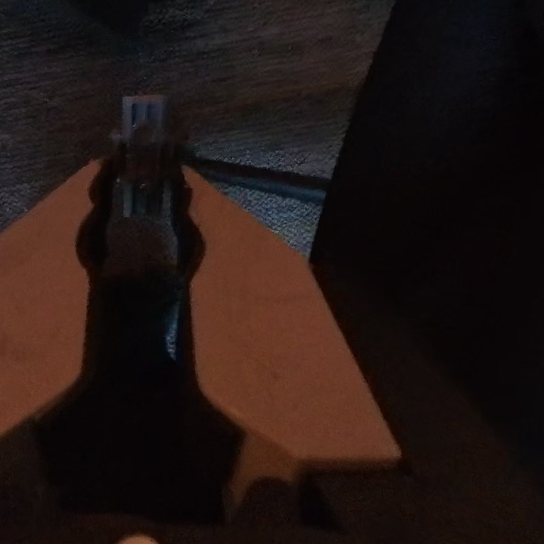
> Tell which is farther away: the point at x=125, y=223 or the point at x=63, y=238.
Probably the point at x=125, y=223.
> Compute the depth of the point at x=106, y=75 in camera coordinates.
About 61.3 cm.
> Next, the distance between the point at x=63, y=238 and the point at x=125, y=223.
Best guess: 58.1 cm.
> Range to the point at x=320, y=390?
Roughly 7.8 cm from the viewpoint.
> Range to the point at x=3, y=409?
Somewhere near 6.4 cm.
